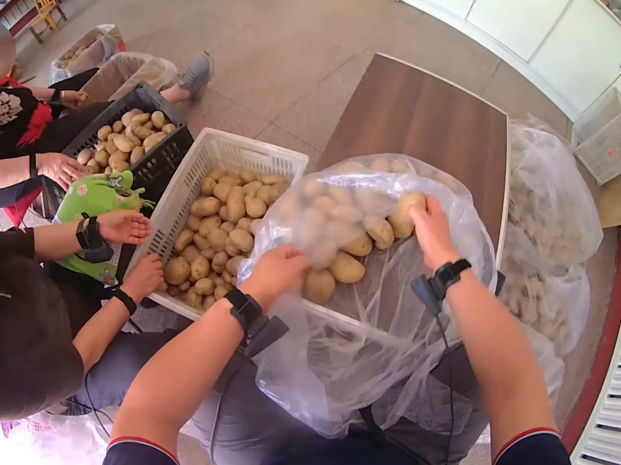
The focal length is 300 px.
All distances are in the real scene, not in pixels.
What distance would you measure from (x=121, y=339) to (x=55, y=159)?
58.3 cm

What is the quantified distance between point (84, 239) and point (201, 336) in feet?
1.349

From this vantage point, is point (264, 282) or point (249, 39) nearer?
point (264, 282)

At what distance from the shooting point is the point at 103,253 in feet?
1.663

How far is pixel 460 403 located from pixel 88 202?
2.815ft

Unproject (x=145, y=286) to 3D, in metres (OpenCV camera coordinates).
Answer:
(-0.369, 0.113, 0.580)

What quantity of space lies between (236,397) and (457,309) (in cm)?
36.8

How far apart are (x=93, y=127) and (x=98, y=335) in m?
0.740

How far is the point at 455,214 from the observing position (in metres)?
0.492

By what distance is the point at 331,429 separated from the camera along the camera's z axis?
40.0cm

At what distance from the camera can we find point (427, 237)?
1.510 feet

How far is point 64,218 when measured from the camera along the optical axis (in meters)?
0.516

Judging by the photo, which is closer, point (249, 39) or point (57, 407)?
point (57, 407)

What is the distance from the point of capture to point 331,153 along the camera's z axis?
0.770 metres

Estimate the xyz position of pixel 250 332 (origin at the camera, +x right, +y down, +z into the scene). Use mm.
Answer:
(-83, 136, 383)

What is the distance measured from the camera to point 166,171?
2.760 ft

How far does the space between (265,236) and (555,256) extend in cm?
106.0

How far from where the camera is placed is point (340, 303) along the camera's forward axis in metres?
0.619

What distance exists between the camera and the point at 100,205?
53.8cm

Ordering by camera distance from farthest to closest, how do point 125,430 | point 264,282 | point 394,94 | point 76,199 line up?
point 394,94
point 76,199
point 264,282
point 125,430

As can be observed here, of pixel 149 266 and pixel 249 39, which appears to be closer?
pixel 149 266

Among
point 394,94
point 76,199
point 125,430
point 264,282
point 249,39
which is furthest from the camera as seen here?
point 249,39

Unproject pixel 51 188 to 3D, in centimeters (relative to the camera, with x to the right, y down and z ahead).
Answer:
(-83.7, -17.9, 68.2)
